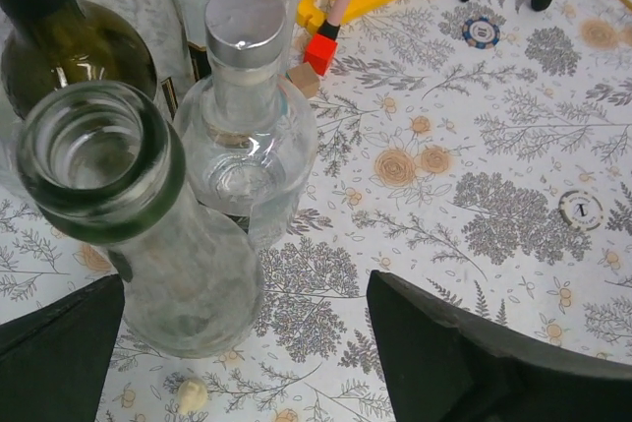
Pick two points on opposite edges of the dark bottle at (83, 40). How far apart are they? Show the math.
True size ≈ 6.1 cm
Edges: (2, 53), (137, 32)
Apparent size = √((137 - 2)² + (53 - 32)²) = 137 px
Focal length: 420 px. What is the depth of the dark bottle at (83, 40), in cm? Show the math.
Depth = focal length · true size / apparent size = 420 · 6.1 / 137 = 18.7 cm
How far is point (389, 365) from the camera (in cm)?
12.8
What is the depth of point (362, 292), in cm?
37.0
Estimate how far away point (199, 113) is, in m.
0.241
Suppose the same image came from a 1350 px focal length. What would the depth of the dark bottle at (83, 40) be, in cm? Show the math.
Depth = focal length · true size / apparent size = 1350 · 6.1 / 137 = 60.1 cm
